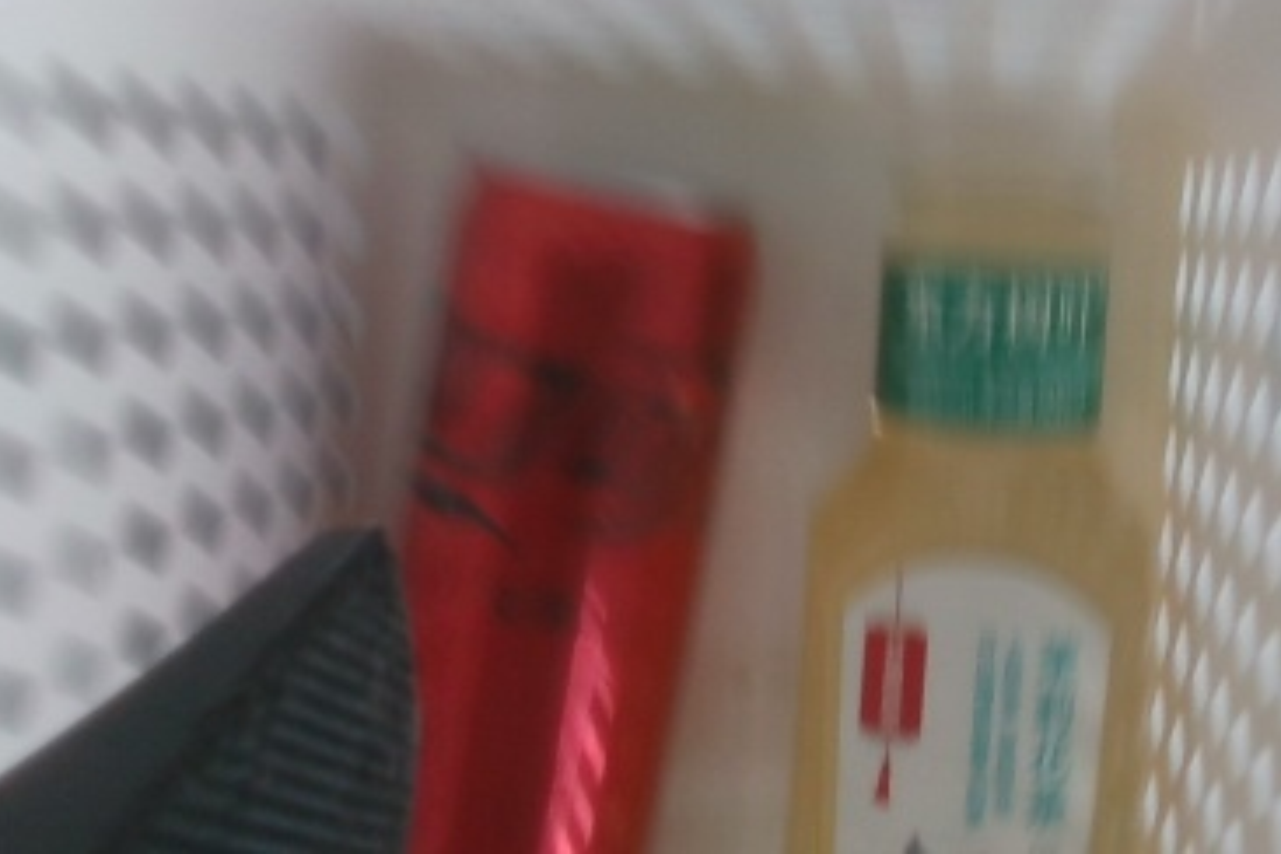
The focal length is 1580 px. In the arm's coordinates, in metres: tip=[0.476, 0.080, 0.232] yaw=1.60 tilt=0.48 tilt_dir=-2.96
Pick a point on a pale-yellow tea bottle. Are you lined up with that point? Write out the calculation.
Pale-yellow tea bottle: pixel (981, 593)
Going straight down, the gripper lands at: (975, 459)
Gap right in the image ≈ 0.002 m
Gap up in the image ≈ -0.017 m
Image right, in the arm's axes = (cos(yaw), sin(yaw)) = (cos(1.60), sin(1.60)) = (-0.029, 1.000)
Image up, in the arm's axes = (-sin(yaw), cos(yaw)) = (-1.000, -0.029)
Move = gap right × image right + gap up × image up = 0.002 × (-0.029, 1.000) + (-0.017) × (-1.000, -0.029) = (0.017, 0.002) m
Goal = tip + move = (0.476, 0.080) + (0.017, 0.002) = (0.493, 0.082) m
Length of the move = √(0.017² + 0.002²) = 0.017 m
Lined up (within 0.02 m)? 0.017 < 0.02, so yes
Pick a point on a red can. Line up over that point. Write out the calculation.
Red can: pixel (558, 509)
Going straight down, the gripper lands at: (975, 459)
Gap right in the image ≈ -0.067 m
Gap up in the image ≈ -0.002 m
Image right, in the arm's axes = (cos(yaw), sin(yaw)) = (cos(1.60), sin(1.60)) = (-0.029, 1.000)
Image up, in the arm's axes = (-sin(yaw), cos(yaw)) = (-1.000, -0.029)
Move = gap right × image right + gap up × image up = -0.067 × (-0.029, 1.000) + (-0.002) × (-1.000, -0.029) = (0.004, -0.067) m
Goal = tip + move = (0.476, 0.080) + (0.004, -0.067) = (0.480, 0.013) m
Length of the move = √(0.004² + (-0.067)²) = 0.067 m
Already lined up (within 0.02 m)? 0.067 ≥ 0.02, so no
